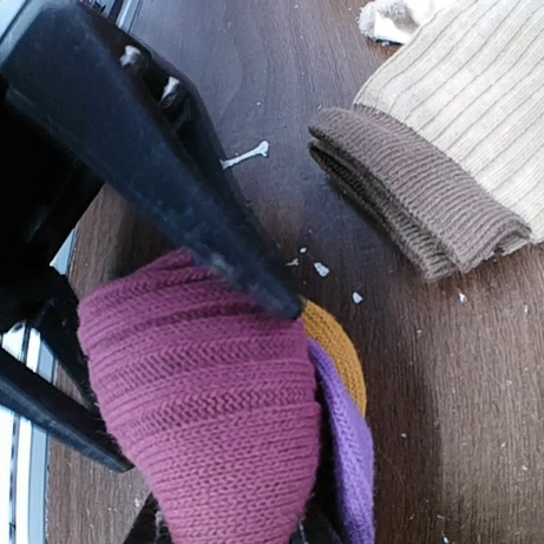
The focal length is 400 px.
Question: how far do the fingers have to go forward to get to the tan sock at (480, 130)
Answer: roughly 36 millimeters

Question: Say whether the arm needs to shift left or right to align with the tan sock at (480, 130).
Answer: right

